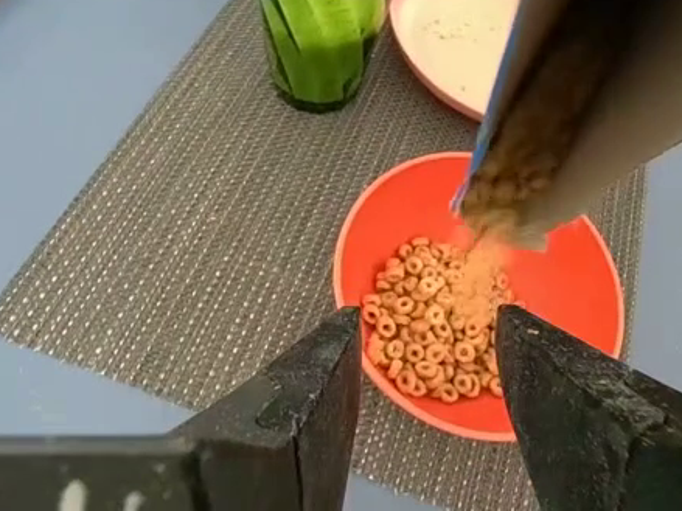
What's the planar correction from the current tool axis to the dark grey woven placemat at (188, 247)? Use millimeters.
Left by 132 mm; down by 52 mm.
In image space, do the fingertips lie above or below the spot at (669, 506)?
Above.
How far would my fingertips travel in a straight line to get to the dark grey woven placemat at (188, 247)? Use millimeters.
Approximately 229 mm.
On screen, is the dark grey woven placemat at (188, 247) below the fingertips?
No.
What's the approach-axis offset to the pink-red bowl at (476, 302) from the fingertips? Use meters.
Approximately 0.168 m.
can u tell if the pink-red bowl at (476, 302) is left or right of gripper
Right.
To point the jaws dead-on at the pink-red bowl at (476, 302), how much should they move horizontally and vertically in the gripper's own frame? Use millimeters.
Right by 37 mm; down by 82 mm.
